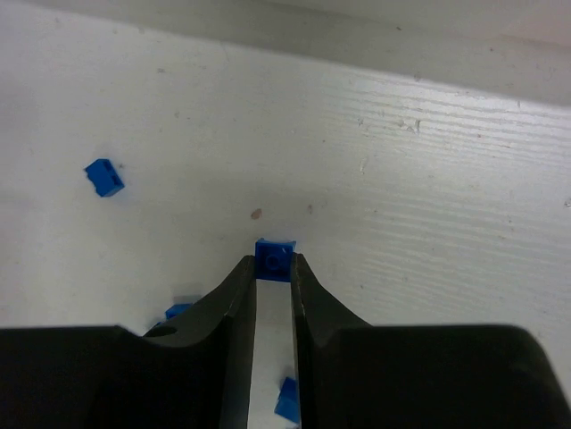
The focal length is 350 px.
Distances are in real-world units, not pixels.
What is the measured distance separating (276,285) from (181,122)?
0.087m

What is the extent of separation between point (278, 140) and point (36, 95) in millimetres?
124

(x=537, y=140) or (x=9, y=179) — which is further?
(x=9, y=179)

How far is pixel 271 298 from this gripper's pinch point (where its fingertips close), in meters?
0.026

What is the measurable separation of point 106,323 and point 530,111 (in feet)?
0.716

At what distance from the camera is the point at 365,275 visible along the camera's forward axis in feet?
0.517

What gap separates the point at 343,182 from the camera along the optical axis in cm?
15.4

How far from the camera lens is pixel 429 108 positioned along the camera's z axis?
0.145m

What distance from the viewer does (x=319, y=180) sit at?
155mm

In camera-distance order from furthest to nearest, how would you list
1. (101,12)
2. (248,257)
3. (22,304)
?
(22,304) → (101,12) → (248,257)

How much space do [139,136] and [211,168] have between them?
38 millimetres

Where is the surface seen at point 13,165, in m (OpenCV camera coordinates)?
(-0.140, -0.026, 0.178)

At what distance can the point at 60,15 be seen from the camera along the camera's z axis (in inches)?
6.47

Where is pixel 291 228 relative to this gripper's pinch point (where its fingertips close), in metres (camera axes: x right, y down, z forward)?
(0.007, -0.014, 0.011)

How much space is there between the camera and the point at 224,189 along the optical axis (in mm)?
163

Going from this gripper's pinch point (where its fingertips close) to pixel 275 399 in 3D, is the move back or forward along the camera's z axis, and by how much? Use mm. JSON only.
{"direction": "forward", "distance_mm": 23}

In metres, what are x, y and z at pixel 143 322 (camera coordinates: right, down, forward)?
(-0.073, 0.053, 0.178)

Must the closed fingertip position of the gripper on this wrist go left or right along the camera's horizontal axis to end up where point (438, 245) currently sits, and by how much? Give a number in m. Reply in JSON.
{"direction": "right", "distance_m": 0.070}

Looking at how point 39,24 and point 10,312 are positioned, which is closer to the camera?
point 39,24

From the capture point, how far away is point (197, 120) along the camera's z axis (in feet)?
0.527

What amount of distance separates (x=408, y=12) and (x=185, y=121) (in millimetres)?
104

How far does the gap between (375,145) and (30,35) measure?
0.172 m

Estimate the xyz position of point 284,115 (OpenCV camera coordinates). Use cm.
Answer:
(-0.1, -4.4, 15.4)

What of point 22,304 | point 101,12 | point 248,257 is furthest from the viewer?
point 22,304

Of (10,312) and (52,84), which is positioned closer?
(52,84)

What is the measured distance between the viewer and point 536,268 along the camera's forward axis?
14.6 cm

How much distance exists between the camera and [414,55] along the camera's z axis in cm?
14.3
